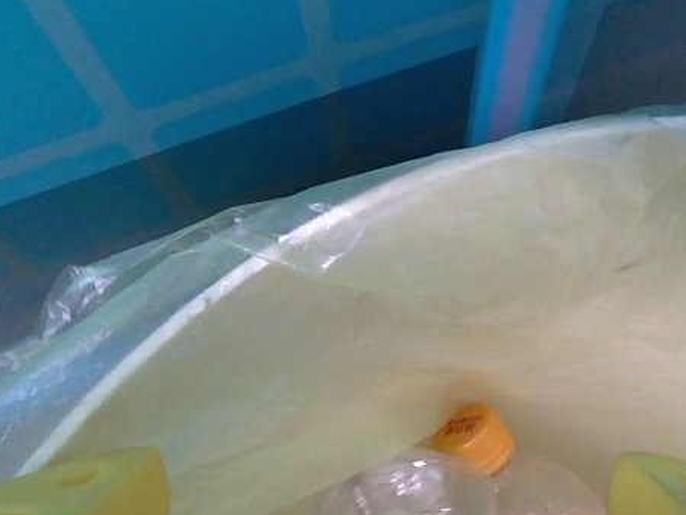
**Question:** Need depth of the point at [521, 157] from the camera.
(A) 9.9 cm (B) 4.6 cm
**Answer:** (A)

**Question:** Say the depth of the point at [258, 17].
(A) 9.7 cm (B) 4.9 cm (C) 38.5 cm (D) 19.3 cm
**Answer:** (A)

**Question:** How far back from the lens is the point at [97, 184]?
(A) 30.1 cm (B) 18.9 cm (C) 7.4 cm (D) 11.8 cm
**Answer:** (D)

**Question:** Any idea how far the point at [258, 17] is from the point at [97, 184]?
(A) 2.2 cm (B) 4.7 cm
**Answer:** (B)

**Question:** please estimate depth for the point at [516, 17]
(A) 23.0 cm (B) 11.6 cm
**Answer:** (B)

**Question:** In this photo, does the point at [589, 158] lie less than 5.1 cm from the point the shot was taken from?
(A) No (B) Yes
**Answer:** (A)

